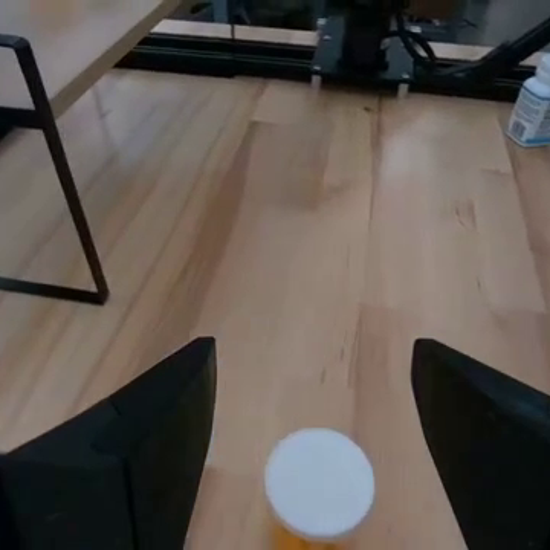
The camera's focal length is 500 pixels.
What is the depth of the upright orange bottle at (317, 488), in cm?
20.0
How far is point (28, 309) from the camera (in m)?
0.348
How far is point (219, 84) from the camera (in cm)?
61.8
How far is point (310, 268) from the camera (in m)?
0.387
